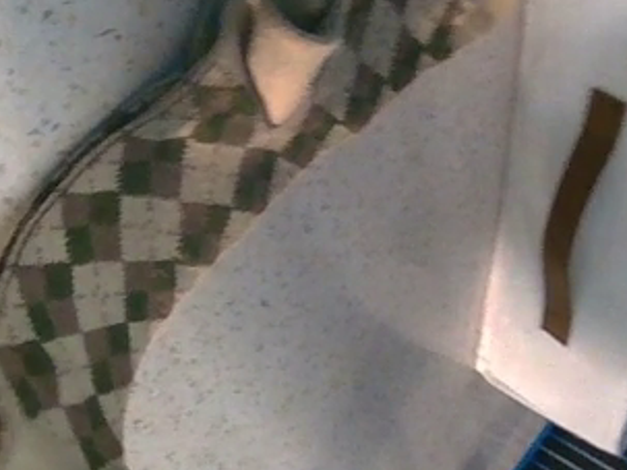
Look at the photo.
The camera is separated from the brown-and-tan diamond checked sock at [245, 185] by 0.289 meters.
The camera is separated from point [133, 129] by 0.245 meters.
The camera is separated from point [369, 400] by 0.477 meters.
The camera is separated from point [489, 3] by 0.356 meters.
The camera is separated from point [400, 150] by 0.383 meters.
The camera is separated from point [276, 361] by 0.376 meters.
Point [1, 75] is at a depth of 0.207 meters.
